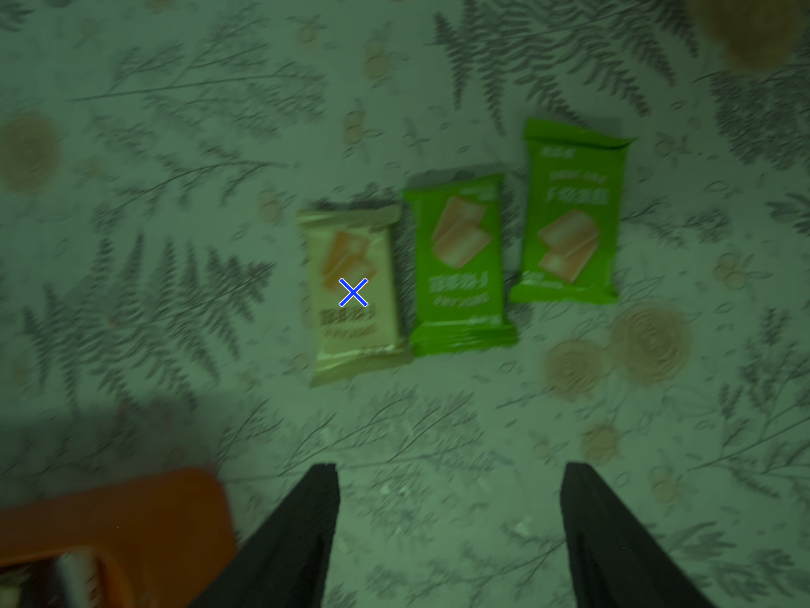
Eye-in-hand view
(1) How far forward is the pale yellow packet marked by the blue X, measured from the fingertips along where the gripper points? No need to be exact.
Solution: 4 inches
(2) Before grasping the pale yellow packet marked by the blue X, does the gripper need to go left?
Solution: yep
